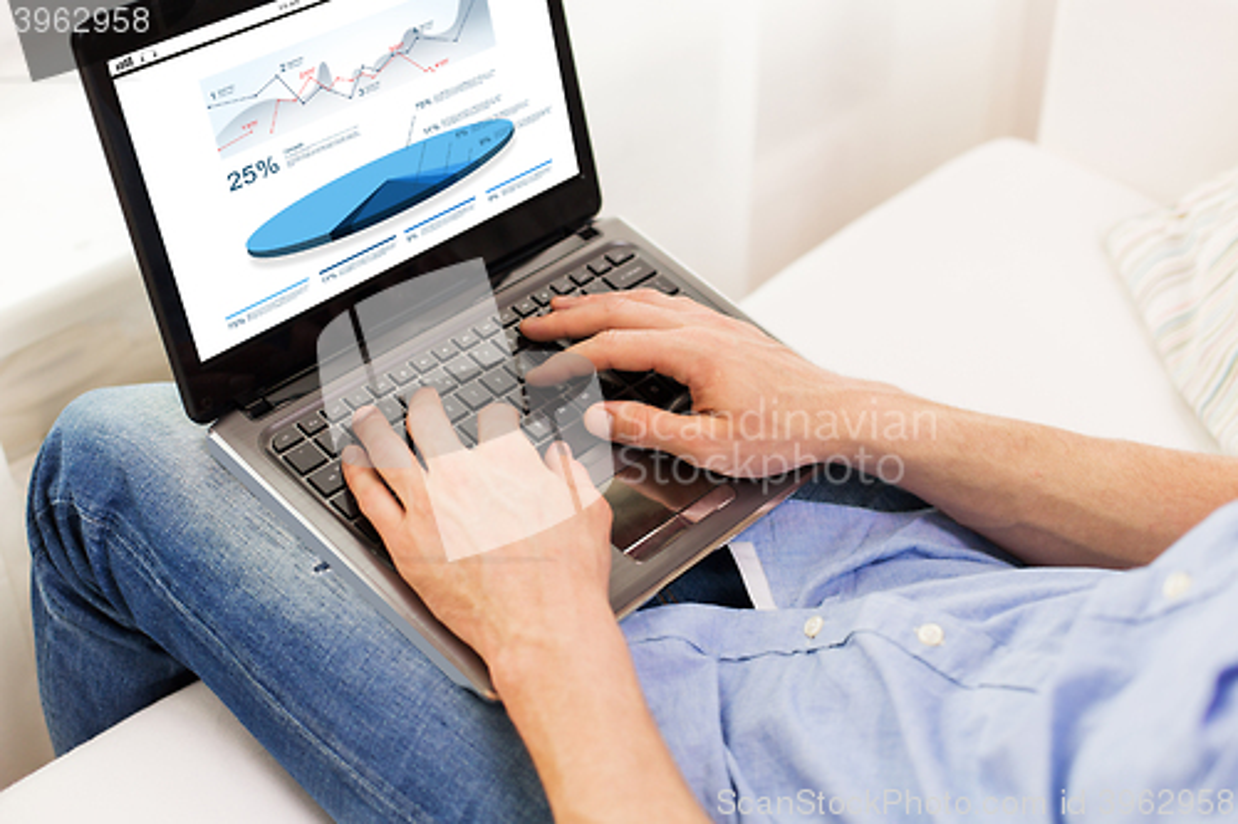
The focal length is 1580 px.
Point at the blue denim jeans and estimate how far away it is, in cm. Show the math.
Location: (261, 624)
Opposite edges: (30, 535), (528, 758)
Apparent size = √((528 − 30)² + (758 − 535)²) = 546 px
Physical size ≈ 35.0 cm
Distance from the camera = focal length × physical size / apparent size = 1580 × 35.0 / 546 = 101.3 cm
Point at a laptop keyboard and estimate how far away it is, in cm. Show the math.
Location: (476, 387)
Opposite edges: (283, 466), (674, 293)
Apparent size = √((674 − 283)² + (466 − 293)²) = 428 px
Physical size ≈ 29.2 cm
Distance from the camera = focal length × physical size / apparent size = 1580 × 29.2 / 428 = 107.8 cm
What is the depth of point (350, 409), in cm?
104.7
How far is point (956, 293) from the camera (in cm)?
140.1
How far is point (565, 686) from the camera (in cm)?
90.1
